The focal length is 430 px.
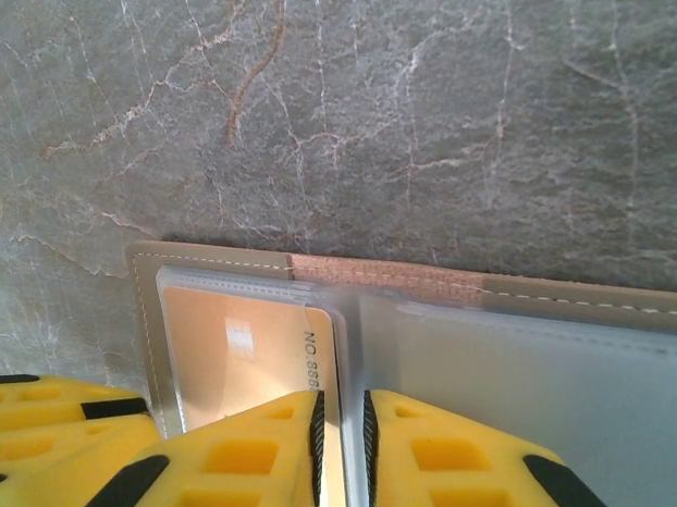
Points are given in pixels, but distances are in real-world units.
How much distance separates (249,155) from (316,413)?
0.060 metres

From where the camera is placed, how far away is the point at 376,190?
87 millimetres

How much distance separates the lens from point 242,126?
101mm

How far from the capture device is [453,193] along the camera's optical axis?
80 millimetres

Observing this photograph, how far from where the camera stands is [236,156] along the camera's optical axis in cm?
10.4

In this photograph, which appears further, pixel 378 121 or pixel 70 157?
pixel 70 157

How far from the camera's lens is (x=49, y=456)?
0.089 meters

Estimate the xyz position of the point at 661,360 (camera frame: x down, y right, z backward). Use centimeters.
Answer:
(1.7, 5.1, -6.6)

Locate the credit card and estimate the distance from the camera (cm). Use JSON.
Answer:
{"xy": [241, 339], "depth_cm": 10.5}

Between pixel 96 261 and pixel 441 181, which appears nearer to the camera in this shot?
pixel 441 181

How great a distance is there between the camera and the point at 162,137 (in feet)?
0.378

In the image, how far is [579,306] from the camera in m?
0.072

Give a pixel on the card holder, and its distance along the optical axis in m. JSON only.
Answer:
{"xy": [481, 283], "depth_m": 0.079}

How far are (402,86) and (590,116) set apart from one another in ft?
0.106

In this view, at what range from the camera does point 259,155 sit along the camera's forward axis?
0.100 meters

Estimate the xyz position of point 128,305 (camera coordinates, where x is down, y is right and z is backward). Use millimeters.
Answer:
(18, -71, -145)

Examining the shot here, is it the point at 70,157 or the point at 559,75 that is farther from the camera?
the point at 70,157

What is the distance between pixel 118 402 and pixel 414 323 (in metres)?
0.092

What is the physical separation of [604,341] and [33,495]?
10.4cm
